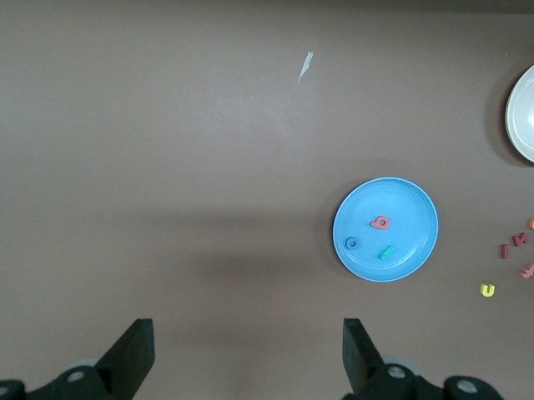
What's the actual width across the blue plate in mm? Answer in JSON.
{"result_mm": 198}

Work out how far the blue plate is from the camera's viewpoint. [mm] Answer in JSON.
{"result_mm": 618}

